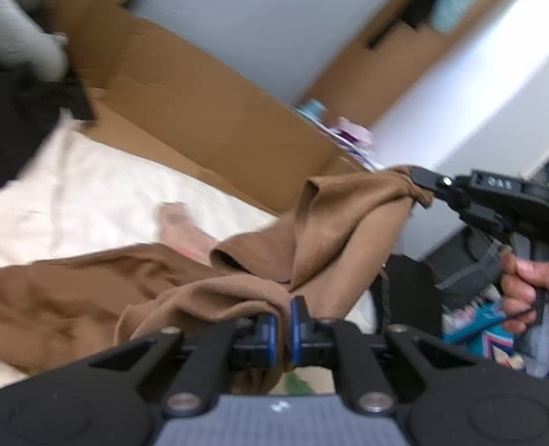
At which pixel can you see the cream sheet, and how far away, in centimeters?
(62, 191), 39.7 centimeters

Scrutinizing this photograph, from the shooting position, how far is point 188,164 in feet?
2.123

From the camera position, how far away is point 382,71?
2.654ft

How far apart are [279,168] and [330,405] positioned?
595 millimetres

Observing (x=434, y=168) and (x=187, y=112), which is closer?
(x=187, y=112)

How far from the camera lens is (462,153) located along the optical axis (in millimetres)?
759

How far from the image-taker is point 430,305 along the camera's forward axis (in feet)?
2.695

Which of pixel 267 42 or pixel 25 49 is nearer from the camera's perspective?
pixel 25 49

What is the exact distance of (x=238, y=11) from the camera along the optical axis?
1.635 ft

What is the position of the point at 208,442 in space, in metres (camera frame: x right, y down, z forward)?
(-0.012, 0.038, 0.048)

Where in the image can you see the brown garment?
[76,306]

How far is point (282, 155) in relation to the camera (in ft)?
2.045

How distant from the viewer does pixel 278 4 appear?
500 mm

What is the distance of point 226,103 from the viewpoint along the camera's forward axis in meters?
0.580

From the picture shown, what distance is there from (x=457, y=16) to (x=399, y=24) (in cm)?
17.6

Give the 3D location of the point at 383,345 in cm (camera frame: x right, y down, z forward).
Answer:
(3.2, 3.5, 8.9)

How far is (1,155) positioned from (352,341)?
0.429 metres

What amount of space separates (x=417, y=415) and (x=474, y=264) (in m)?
1.221

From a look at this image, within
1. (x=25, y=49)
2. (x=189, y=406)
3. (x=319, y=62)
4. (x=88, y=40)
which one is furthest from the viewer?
(x=319, y=62)
